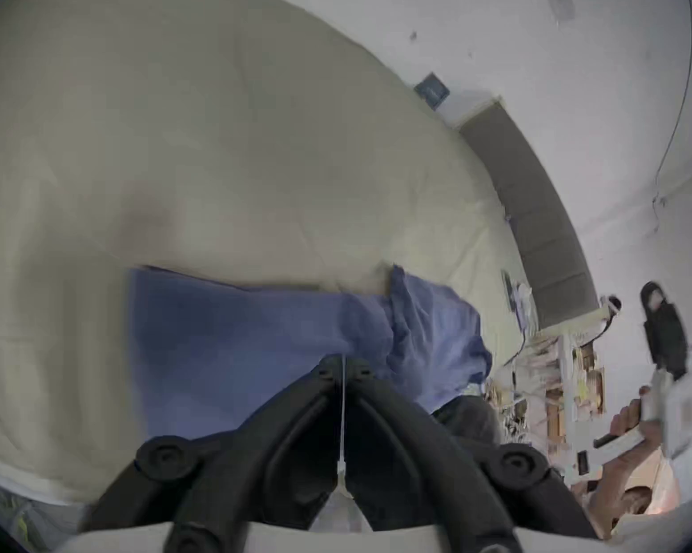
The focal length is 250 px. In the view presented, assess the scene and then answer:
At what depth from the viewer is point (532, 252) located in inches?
33.99

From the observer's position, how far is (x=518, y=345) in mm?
682

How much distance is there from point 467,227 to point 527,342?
1.782 ft

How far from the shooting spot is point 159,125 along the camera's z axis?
16.4cm

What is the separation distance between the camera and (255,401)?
163mm

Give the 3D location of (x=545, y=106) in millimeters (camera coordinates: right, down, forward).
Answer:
(1308, -1063, 1023)

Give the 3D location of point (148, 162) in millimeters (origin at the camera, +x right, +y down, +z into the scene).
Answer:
(-168, -92, 155)

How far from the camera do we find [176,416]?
12.5cm

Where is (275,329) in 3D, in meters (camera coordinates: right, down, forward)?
(-0.055, 0.042, 0.189)

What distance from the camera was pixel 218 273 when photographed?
181 mm

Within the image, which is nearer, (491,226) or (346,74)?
(346,74)

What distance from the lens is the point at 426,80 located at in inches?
36.60

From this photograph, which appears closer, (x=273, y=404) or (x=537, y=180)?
(x=273, y=404)

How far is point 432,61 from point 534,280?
1.08m

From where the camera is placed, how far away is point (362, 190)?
33.7 centimetres

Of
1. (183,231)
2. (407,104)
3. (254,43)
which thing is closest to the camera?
(183,231)

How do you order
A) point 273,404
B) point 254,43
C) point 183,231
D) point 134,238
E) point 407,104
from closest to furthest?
1. point 273,404
2. point 134,238
3. point 183,231
4. point 254,43
5. point 407,104

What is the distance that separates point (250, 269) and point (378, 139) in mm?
373

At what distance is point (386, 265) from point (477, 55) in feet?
4.14

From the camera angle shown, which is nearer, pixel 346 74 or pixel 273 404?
pixel 273 404

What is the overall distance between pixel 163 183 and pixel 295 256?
0.14 meters

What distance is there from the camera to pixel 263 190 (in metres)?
0.23

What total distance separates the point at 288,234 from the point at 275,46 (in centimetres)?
40.1
